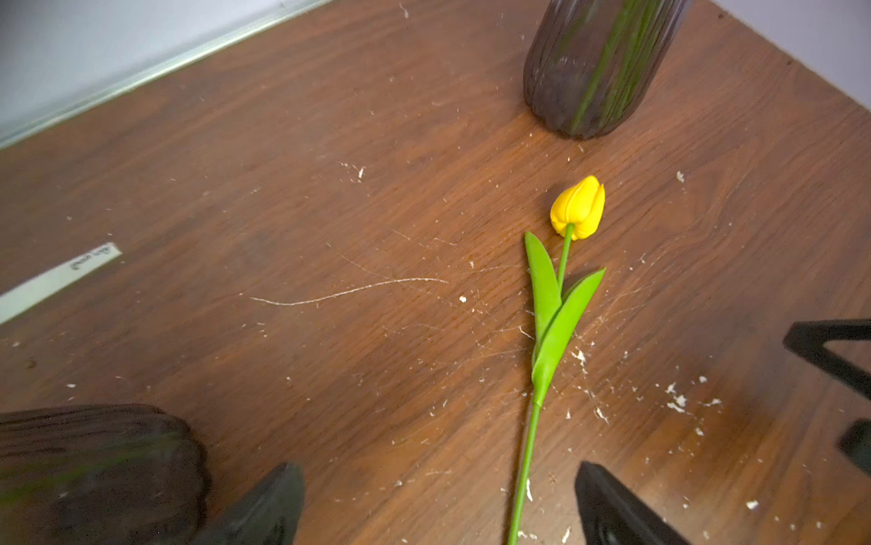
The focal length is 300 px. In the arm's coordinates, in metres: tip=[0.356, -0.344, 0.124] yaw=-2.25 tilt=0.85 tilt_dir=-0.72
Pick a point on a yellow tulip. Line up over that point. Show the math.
Yellow tulip: pixel (579, 207)
Where the gripper would land: (428, 447)
Gap right in the picture ≈ 0.109 m
Gap up in the picture ≈ 0.150 m
Picture right, in the arm's axes = (cos(yaw), sin(yaw)) = (cos(-2.25), sin(-2.25)) = (-0.628, -0.778)
Picture up, in the arm's axes = (-sin(yaw), cos(yaw)) = (0.778, -0.628)
Move = gap right · picture right + gap up · picture up = 0.109 · (-0.628, -0.778) + 0.150 · (0.778, -0.628) = (0.048, -0.179) m
Goal = tip + move = (0.356, -0.344) + (0.048, -0.179) = (0.404, -0.523) m
Distance to move = √(0.048² + (-0.179)²) = 0.185 m
Lined up before moving (within 0.02 m)? 0.185 ≥ 0.02, so no
